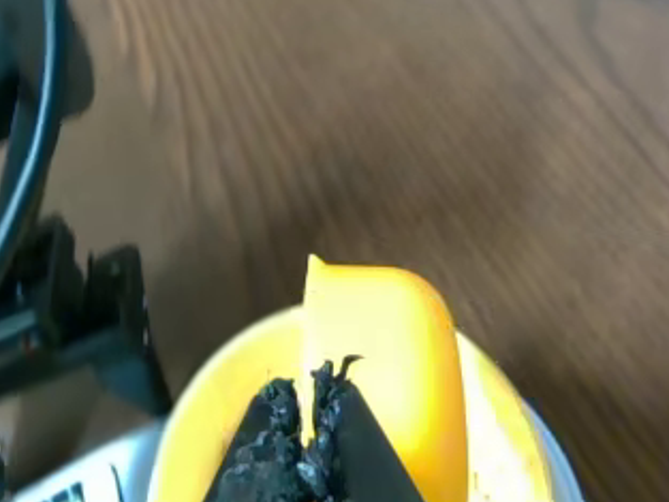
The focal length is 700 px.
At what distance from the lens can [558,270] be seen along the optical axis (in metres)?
0.312

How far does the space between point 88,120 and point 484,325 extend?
0.278 meters

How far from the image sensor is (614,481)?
270mm

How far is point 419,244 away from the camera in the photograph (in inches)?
13.14

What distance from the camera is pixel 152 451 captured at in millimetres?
291

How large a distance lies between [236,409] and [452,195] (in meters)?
0.158

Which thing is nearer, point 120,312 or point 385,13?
point 120,312

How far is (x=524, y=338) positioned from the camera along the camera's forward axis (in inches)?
11.87

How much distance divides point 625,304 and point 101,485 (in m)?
0.231

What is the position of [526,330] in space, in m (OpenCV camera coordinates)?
(0.081, 0.033, 0.303)

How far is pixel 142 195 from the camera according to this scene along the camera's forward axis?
390mm

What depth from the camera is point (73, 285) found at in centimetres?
25.8

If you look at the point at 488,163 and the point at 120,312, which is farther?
the point at 488,163

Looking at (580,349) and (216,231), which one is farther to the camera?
(216,231)

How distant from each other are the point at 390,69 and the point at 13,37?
252 mm

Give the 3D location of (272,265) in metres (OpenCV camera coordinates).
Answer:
(-0.031, 0.007, 0.348)

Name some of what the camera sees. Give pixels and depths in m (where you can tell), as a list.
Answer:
- scoop [394,368]
- bowl [210,436]: 0.238 m

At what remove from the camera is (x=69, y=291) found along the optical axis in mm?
252
